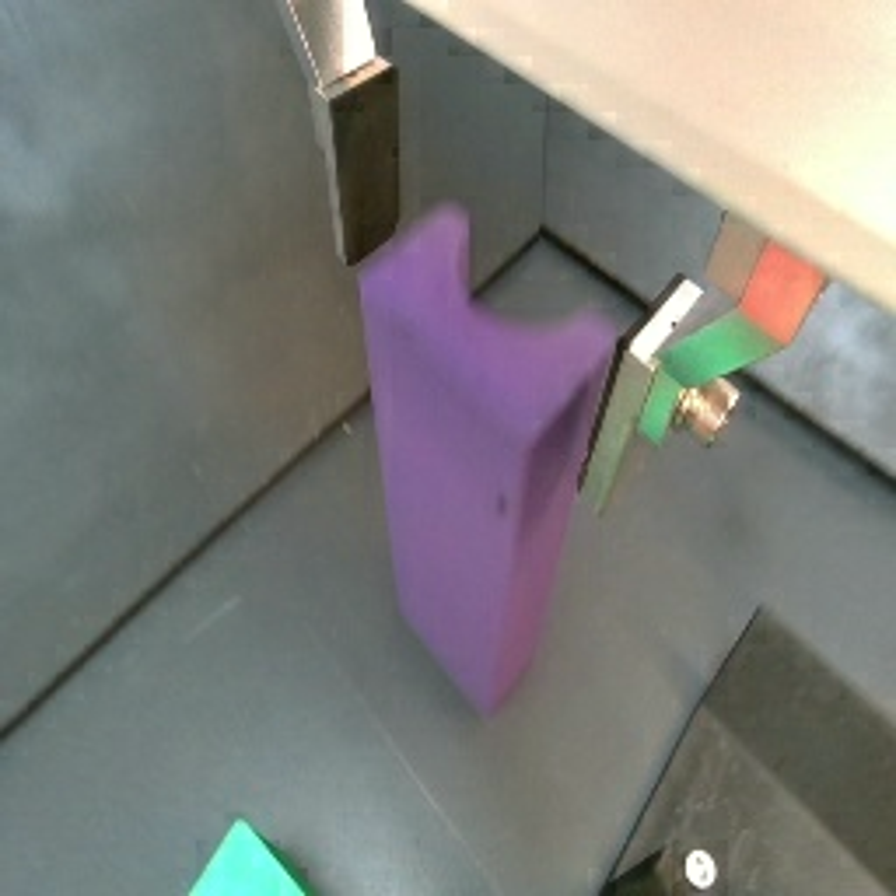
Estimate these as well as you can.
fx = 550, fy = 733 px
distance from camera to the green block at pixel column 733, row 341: 9.8 centimetres
